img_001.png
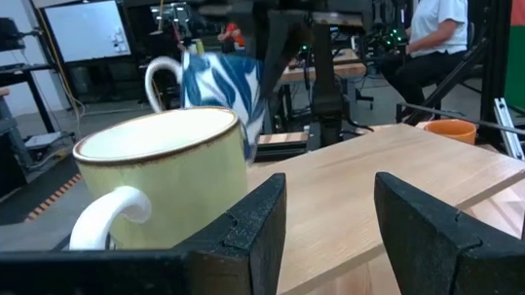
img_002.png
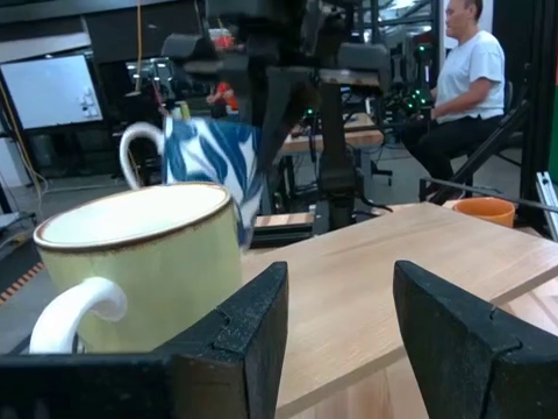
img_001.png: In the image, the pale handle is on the left.
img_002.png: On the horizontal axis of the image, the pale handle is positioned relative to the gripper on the left.
